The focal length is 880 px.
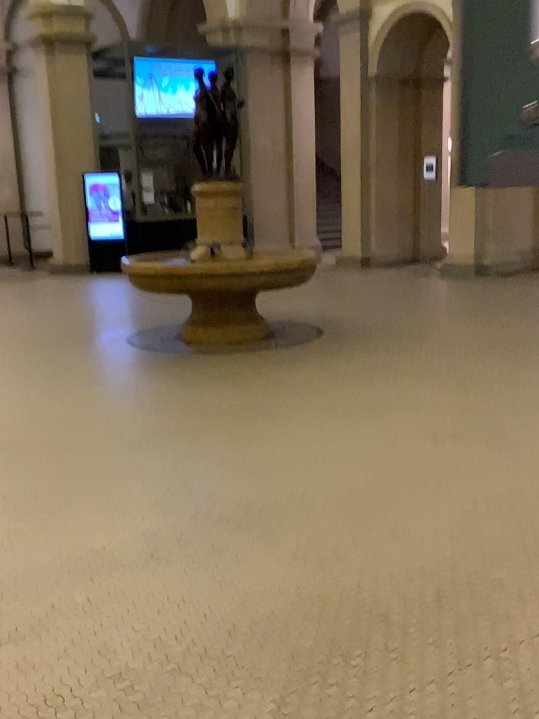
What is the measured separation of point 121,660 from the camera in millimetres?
2695

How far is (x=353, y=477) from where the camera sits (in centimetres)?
435

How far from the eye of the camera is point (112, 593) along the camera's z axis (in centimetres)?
316

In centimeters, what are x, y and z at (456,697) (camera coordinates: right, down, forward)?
(53, 95, 246)

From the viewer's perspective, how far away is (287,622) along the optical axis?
9.58ft

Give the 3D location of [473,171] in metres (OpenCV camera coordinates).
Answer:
(0.15, -0.14, 0.65)

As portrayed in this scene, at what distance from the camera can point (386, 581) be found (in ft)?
10.5

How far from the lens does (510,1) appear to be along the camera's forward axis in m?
0.62

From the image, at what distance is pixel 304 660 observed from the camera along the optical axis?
268 centimetres

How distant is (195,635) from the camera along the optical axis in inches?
112

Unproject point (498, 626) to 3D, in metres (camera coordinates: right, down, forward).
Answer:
(0.74, 0.87, 2.85)

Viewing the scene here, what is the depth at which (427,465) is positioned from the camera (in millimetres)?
4500

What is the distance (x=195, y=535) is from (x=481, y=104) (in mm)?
3218
